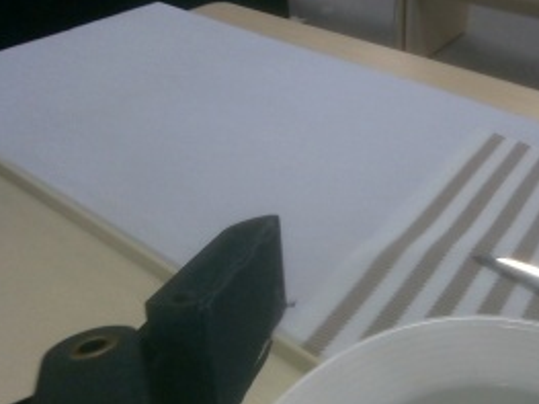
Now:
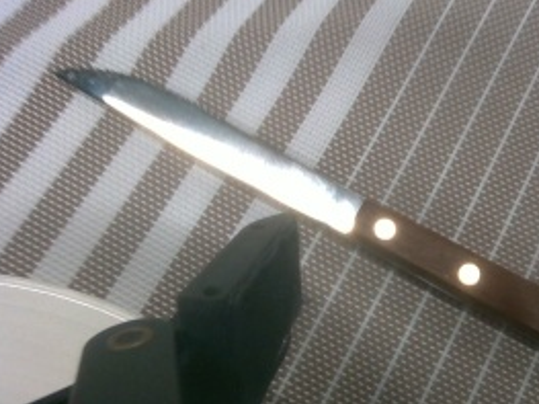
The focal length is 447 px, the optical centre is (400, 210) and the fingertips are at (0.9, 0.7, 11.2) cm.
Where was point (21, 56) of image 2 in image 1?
[454, 250]
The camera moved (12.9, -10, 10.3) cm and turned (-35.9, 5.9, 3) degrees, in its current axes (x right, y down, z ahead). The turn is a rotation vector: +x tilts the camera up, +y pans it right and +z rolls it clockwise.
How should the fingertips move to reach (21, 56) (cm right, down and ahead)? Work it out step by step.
Match in image 1: (454, 250)
Lens distortion: small
Without the rotation = (454, 250) rotated by (35.9, -5.9, -3) degrees = (405, -58)
Shift in x = 405 - 21 = 384 px
Pixels from centre = 405 - 400 = 5 px
Depth = (focal length · move right - pixels from centre · move ahead) / shift = (447 · 12.9 - 5 · 10.3) / 384 = (5766.3 - 51.5) / 384 = 5714.8 / 384 = 14.9 cm
Right of the camera ≈ -12.8 cm
Down from the camera ≈ -5.2 cm
Offset = (right, down, depth) - fingertips = (-12.8, -5.2, 14.9) - (0.9, 0.7, 11.2) = (-13.7, -5.9, 3.7) cm
Between the fingers? no
